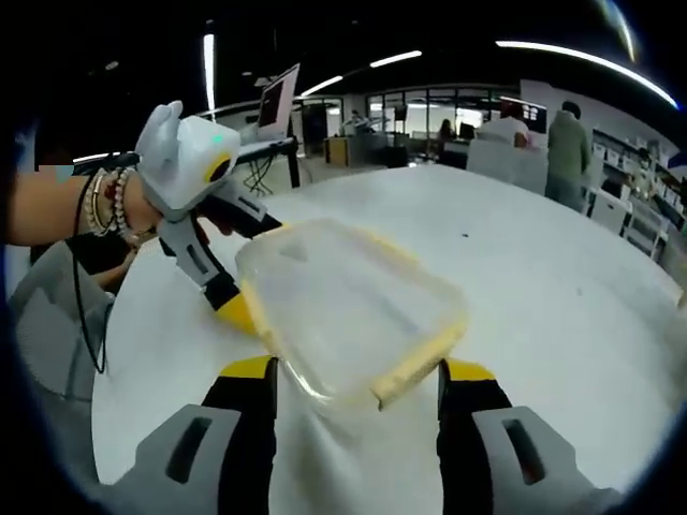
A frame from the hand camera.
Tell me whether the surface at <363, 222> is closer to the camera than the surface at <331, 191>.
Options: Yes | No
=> Yes
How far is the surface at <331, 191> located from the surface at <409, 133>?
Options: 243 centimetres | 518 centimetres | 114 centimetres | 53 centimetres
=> 518 centimetres
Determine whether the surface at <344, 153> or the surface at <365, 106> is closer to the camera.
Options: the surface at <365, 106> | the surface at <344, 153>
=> the surface at <344, 153>
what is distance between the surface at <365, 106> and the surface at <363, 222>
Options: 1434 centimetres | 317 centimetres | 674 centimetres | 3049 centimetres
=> 674 centimetres
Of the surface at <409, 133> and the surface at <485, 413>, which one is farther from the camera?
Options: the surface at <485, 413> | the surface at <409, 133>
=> the surface at <409, 133>
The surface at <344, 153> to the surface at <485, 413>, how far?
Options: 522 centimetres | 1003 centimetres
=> 522 centimetres
